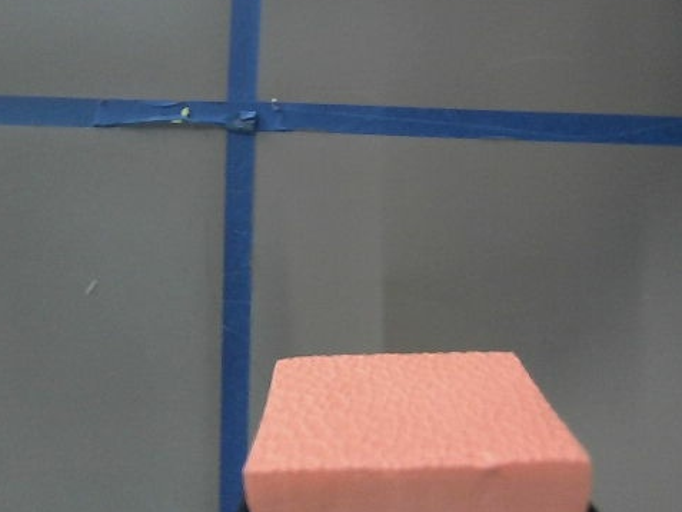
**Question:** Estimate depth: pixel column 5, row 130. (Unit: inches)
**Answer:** 9.1 in

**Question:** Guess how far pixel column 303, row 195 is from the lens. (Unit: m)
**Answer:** 0.229 m

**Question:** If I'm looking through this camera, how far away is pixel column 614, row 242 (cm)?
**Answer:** 22.7 cm

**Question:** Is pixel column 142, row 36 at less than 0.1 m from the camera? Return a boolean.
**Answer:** false

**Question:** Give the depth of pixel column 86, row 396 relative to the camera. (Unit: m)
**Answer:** 0.238 m

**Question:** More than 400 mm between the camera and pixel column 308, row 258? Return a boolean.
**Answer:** false

